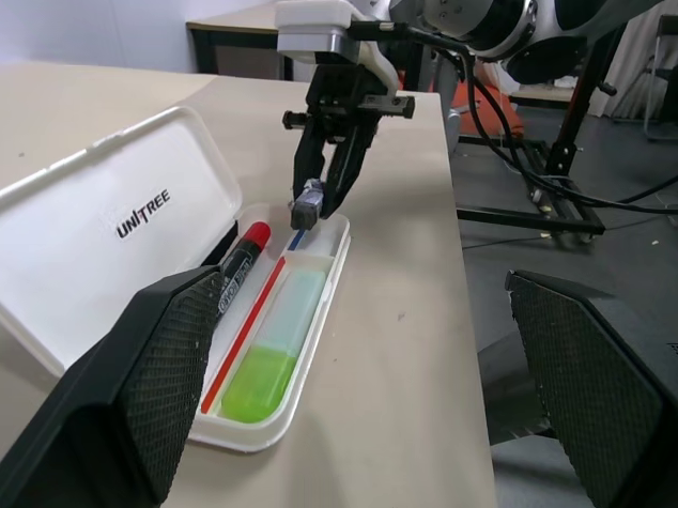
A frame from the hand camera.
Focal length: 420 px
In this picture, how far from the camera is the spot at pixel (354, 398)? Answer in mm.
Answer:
Approximately 208 millimeters.
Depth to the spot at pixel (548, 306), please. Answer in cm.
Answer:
Around 9 centimeters.
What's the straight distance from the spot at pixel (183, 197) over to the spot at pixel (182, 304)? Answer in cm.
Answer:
~20 centimeters
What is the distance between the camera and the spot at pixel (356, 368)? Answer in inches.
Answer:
Looks like 9 inches.
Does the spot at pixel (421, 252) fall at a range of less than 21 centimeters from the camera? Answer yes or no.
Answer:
No
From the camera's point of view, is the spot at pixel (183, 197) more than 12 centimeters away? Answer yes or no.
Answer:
Yes
